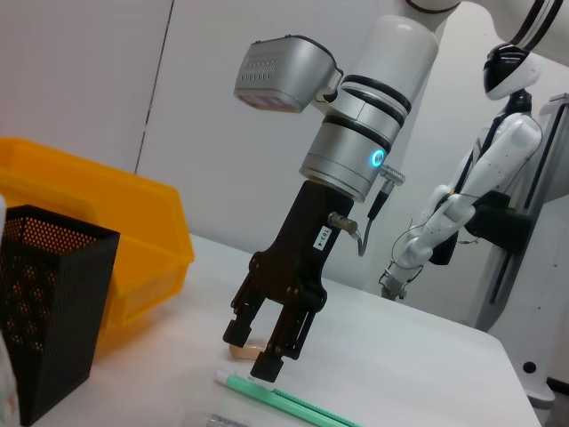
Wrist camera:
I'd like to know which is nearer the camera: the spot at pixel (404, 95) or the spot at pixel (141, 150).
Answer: spot at pixel (404, 95)
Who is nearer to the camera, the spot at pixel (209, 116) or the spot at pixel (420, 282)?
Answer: spot at pixel (209, 116)
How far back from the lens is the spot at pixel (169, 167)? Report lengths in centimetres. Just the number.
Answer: 84.6
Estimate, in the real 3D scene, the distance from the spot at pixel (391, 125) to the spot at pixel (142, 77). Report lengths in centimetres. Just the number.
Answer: 50.9
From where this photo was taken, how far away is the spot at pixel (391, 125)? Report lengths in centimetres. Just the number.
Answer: 42.3
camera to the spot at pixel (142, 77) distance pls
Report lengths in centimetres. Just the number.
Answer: 81.8
